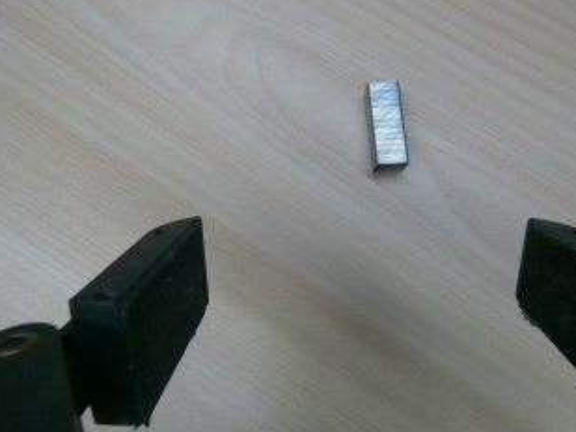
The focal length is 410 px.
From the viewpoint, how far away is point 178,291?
0.085m

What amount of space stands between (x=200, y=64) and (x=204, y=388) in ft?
0.417

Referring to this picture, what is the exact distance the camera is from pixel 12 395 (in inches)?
2.15

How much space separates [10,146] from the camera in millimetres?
170

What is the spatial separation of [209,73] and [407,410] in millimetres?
152

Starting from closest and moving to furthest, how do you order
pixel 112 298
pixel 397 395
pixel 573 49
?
pixel 112 298 → pixel 397 395 → pixel 573 49

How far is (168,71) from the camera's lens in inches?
6.77

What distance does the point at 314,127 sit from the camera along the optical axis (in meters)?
0.164

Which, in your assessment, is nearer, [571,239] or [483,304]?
[571,239]

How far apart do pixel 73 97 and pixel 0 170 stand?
0.039m

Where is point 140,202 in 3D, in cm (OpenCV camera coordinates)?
(-5.6, -0.5, 16.2)

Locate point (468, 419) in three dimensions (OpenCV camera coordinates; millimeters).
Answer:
(65, 73, 139)

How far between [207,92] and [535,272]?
0.137 metres

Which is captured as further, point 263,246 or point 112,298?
point 263,246

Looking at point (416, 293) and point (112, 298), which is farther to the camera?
point (416, 293)

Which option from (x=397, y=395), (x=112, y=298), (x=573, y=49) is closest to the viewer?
(x=112, y=298)

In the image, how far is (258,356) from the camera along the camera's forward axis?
0.148 metres

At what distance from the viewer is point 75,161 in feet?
0.548

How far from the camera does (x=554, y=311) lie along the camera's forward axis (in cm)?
8.0

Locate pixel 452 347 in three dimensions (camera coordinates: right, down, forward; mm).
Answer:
(61, 48, 144)

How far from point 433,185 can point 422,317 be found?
5.2 cm

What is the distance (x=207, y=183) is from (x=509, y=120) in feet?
0.413

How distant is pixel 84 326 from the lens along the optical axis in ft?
0.218
